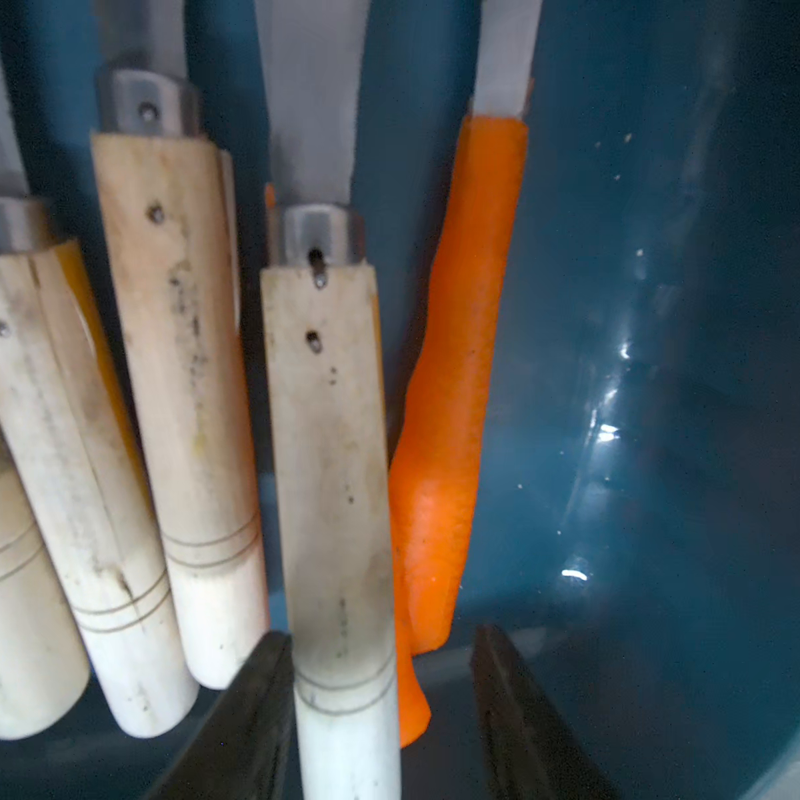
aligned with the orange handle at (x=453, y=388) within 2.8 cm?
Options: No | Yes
No
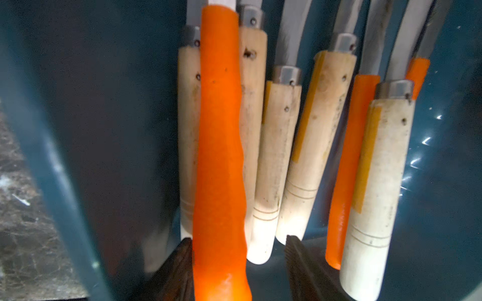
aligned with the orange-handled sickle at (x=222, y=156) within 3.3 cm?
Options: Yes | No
No
